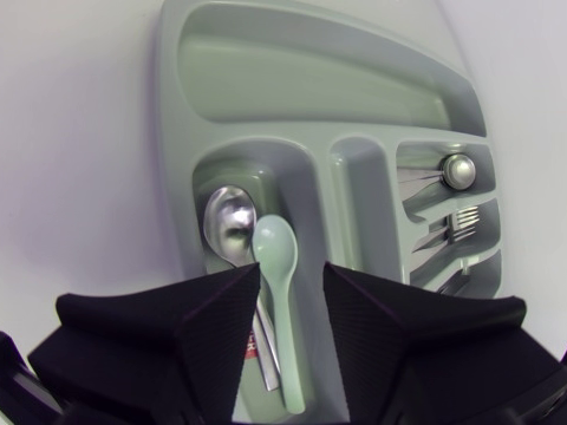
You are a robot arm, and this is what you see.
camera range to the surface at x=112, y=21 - 10.4 centimeters
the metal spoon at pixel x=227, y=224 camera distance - 12.7 centimeters
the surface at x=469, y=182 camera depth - 27.1 centimeters
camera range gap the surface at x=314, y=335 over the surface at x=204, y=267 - 3.8 centimeters
